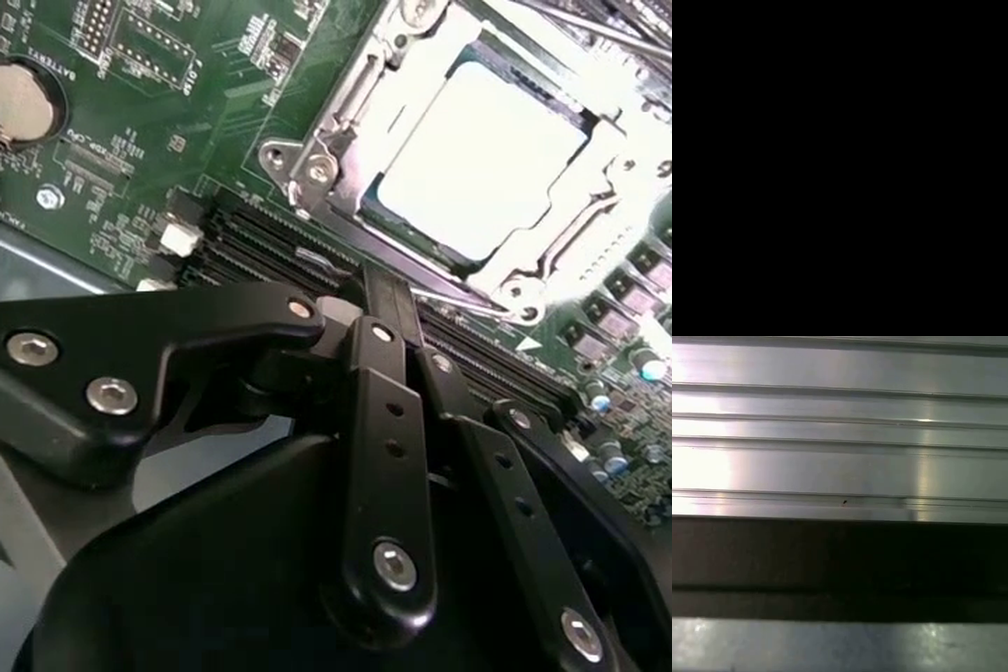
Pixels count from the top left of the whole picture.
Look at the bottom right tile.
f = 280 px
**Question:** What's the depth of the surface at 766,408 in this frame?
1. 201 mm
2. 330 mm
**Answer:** 1

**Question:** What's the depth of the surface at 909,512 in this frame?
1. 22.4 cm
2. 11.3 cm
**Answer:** 1

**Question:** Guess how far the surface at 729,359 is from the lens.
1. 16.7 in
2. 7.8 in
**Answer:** 2

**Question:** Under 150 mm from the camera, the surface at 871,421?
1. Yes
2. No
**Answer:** 2

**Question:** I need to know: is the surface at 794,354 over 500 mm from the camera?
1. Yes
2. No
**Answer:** 2

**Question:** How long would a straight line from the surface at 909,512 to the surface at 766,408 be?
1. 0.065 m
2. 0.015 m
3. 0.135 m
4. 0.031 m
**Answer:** 3

